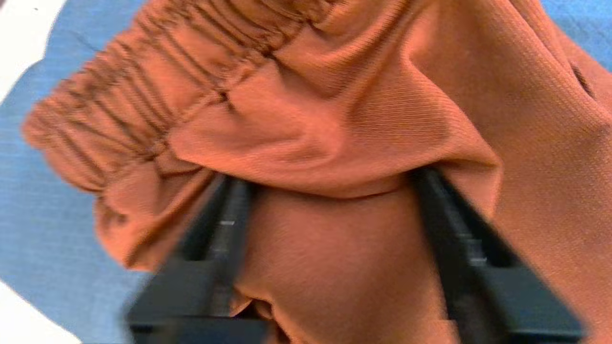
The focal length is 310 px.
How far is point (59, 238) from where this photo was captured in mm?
162

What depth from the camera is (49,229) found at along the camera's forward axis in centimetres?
16.2

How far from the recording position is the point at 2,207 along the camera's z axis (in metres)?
0.160
